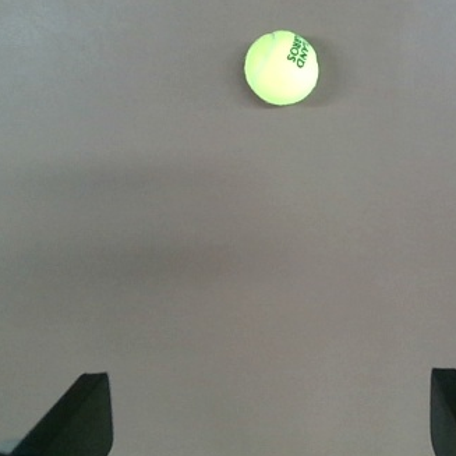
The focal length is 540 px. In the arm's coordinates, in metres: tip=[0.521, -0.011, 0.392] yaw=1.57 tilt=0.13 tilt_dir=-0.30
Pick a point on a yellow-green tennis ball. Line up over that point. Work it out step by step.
Yellow-green tennis ball: pixel (280, 60)
Where the gripper would land: (313, 158)
Offset right in the picture: about -0.026 m
Offset up in the picture: about 0.098 m
Picture right, in the arm's axes = (cos(yaw), sin(yaw)) = (cos(1.57), sin(1.57)) = (0.001, 1.000)
Picture up, in the arm's axes = (-sin(yaw), cos(yaw)) = (-1.000, 0.001)
Move = offset right * picture right + offset up * picture up = -0.026 * (0.001, 1.000) + 0.098 * (-1.000, 0.001) = (-0.098, -0.026) m
Target = tip + move = (0.521, -0.011) + (-0.098, -0.026) = (0.423, -0.037) m
Length of the move = sqrt((-0.098)^2 + (-0.026)^2) = 0.101 m
Lined up to begin with (within 0.02 m)? 0.101 >= 0.02, so no
